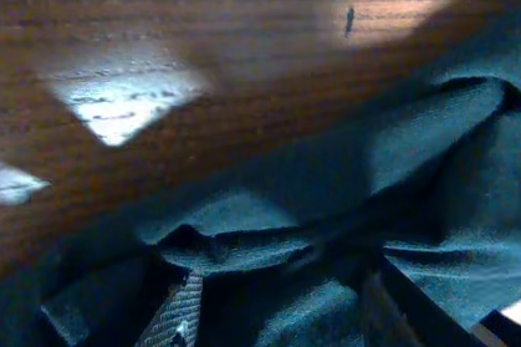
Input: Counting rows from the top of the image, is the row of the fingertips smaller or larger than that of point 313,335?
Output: Smaller.
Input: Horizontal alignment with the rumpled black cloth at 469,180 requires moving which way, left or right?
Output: Right.
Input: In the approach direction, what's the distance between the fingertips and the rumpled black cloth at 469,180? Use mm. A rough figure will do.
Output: 18 mm.
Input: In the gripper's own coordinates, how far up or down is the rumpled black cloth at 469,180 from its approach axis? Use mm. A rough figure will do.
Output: Up 15 mm.
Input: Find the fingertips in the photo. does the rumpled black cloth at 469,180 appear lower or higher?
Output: Higher.
